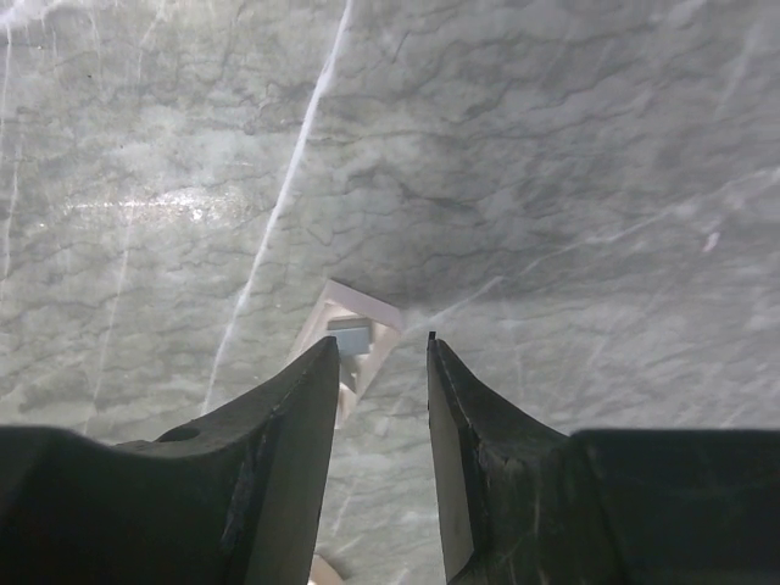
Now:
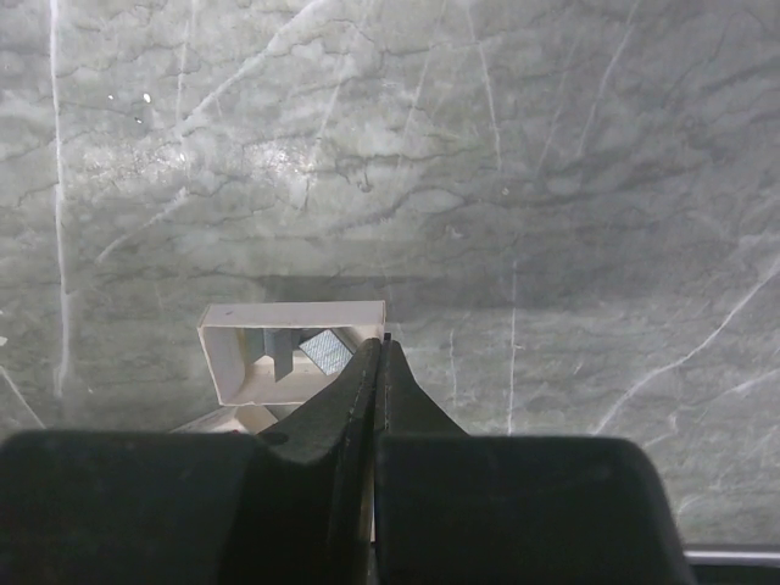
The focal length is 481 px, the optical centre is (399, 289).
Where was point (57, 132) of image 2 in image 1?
[207, 397]
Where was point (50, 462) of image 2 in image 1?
on the gripper
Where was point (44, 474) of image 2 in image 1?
on the gripper
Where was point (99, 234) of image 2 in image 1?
hidden
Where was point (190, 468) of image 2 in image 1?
on the gripper
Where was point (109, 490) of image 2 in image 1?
on the gripper
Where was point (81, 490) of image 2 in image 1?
on the gripper
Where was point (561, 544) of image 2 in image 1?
on the gripper
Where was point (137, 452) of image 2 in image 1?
on the gripper
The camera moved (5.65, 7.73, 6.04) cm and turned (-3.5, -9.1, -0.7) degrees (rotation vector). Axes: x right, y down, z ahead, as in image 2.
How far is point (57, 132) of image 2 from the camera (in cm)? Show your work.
Same point in image 1: (207, 397)
Lens distortion: small
Without the rotation = (207, 397) rotated by (3.5, 9.1, 0.7) degrees = (292, 360)
Parallax in x = 292 - 57 = 235 px
Pixels from centre = 292 - 399 = -107 px
Depth = (focal length * move right - pixels from centre * move ahead) / parallax = (481 * 5.65 - (-107) * 6.04) / 235 = (2717.65 - (-646.28)) / 235 = 3363.93 / 235 = 14.3 cm
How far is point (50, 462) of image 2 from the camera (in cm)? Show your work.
Same point in image 1: it moves with the camera, so can't triangulate
Depth by eye ≈ 3.3 cm
